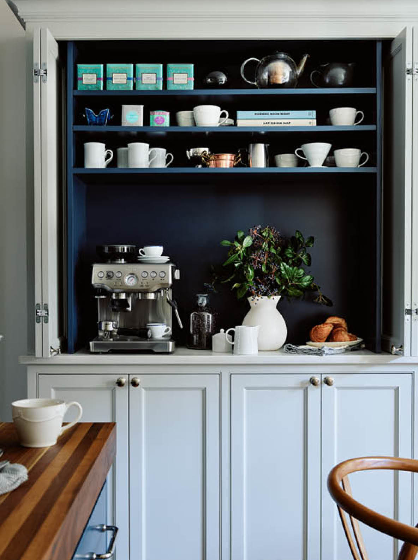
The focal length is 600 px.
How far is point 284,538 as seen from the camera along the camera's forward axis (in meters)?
2.44

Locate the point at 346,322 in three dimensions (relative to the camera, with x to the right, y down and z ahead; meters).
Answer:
(0.63, 0.20, 2.76)

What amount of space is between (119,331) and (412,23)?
1767mm

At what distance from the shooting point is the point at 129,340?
249 centimetres

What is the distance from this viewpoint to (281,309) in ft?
9.37

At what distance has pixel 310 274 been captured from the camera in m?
2.86

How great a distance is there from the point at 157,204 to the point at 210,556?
1541 mm

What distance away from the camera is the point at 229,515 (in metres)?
2.43

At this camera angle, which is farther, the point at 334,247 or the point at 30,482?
the point at 334,247

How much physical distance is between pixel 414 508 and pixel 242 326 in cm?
100

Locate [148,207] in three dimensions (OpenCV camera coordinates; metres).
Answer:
(-0.29, -0.34, 2.85)

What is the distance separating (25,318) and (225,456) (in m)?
1.15

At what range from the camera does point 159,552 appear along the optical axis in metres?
2.44

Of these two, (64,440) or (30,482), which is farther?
(64,440)

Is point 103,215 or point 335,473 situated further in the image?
point 103,215

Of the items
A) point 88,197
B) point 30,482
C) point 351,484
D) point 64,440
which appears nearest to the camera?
point 30,482

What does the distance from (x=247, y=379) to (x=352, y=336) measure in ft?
1.76

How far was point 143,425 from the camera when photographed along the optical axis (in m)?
2.43

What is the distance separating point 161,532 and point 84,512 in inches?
54.4

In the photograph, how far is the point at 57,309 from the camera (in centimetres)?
245

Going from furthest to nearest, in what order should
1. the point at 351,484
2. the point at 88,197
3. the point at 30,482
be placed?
the point at 88,197 > the point at 351,484 > the point at 30,482

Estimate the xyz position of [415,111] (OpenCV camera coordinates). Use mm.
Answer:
(813, -664, 2352)

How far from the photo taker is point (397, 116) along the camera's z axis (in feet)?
8.01
